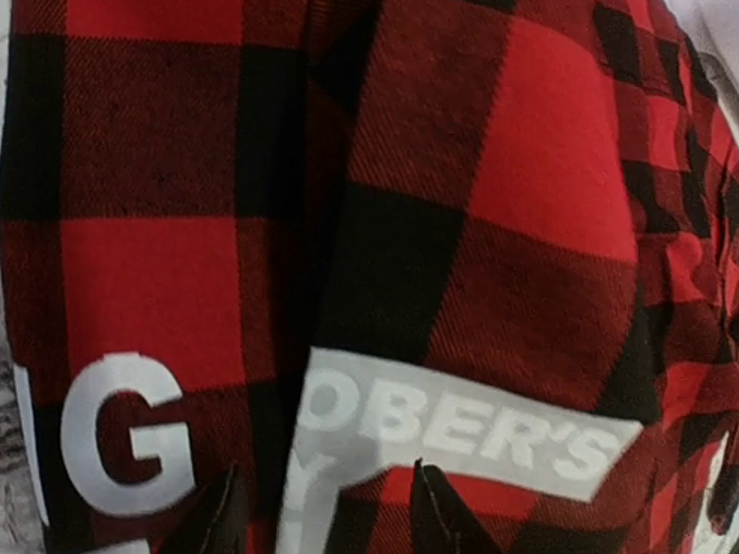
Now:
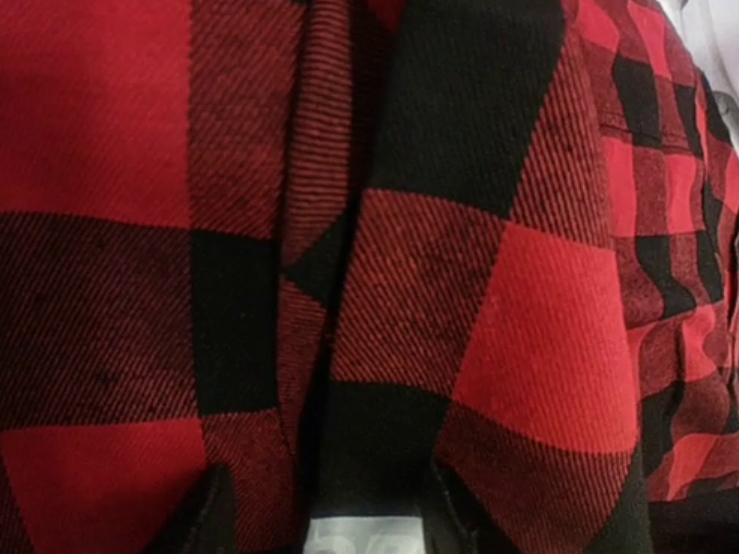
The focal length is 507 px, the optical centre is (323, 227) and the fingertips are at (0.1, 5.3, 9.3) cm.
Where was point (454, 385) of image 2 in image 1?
[470, 194]
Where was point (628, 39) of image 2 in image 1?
out of view
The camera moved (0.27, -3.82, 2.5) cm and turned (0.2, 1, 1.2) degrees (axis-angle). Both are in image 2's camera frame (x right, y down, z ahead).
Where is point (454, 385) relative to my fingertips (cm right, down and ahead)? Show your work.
Match in image 1: (470, 194)
Lens distortion: small
With the camera's turn undone = (470, 194) rotated by (-0.2, -1, -1.2) degrees = (460, 193)
Shift in y = 193 - 385 = -192 px
Pixels from centre = 193 - 227 = -34 px
Depth = (focal length × move down - pixels from centre × move ahead) / shift = (507 × (-3.82) - (-34) × 2.5) / (-192) = (-1936.74 - (-85)) / (-192) = -1851.74 / (-192) = 9.6 cm
Right of the camera ≈ 2.6 cm
Down from the camera ≈ 3.2 cm
Offset = (right, down, depth) - fingertips = (2.6, 3.2, 9.6) - (0.1, 5.3, 9.3) = (2.5, -2.1, 0.3) cm
If I closed now, would that point be between the fingertips? maybe
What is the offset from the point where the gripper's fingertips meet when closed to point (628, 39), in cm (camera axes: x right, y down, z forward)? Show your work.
Match in image 1: out of view, so can't triangulate
Depth by eye ≈ 18.9 cm
Right of the camera ≈ 13.7 cm
Down from the camera ≈ -8.5 cm
Offset = (right, down, depth) - fingertips = (13.7, -8.5, 18.9) - (0.1, 5.3, 9.3) = (13.6, -13.8, 9.6) cm
If I closed now, would that point be between the fingertips? no
